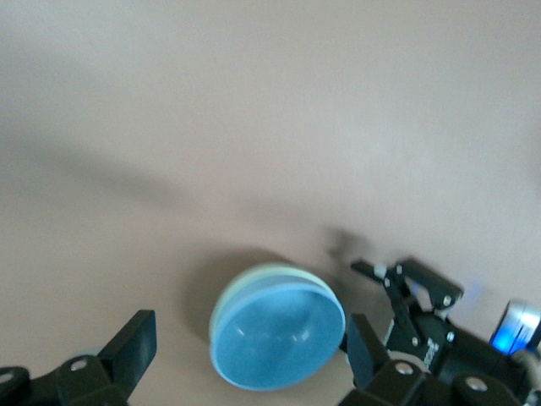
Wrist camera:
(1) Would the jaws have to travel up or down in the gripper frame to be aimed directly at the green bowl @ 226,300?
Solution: Move down.
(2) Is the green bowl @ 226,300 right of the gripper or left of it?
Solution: For the green bowl @ 226,300, it's left.
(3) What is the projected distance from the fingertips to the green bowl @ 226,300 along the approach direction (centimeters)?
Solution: About 14.4 centimeters.
